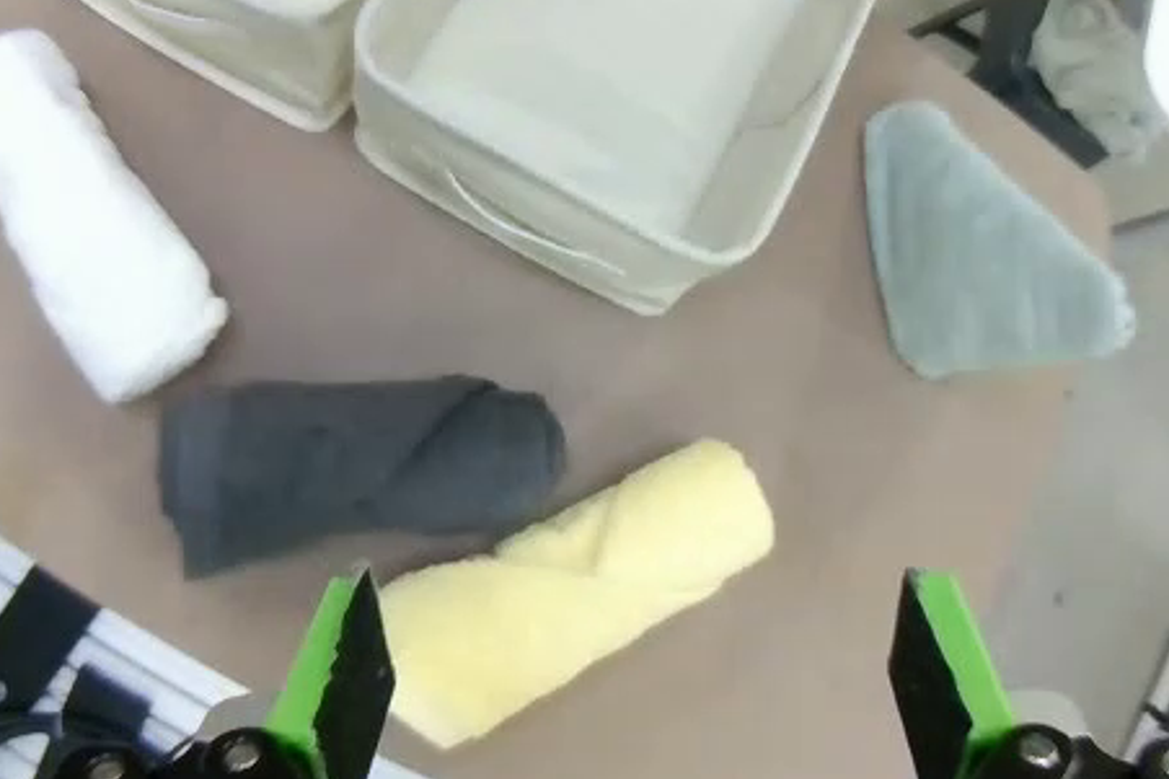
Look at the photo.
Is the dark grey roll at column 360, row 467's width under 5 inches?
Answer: yes
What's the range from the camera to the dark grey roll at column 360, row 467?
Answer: ~17.5 inches
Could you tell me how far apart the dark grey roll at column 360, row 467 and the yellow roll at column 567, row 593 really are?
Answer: ~4.7 inches
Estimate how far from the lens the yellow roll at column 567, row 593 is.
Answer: ~18.0 inches
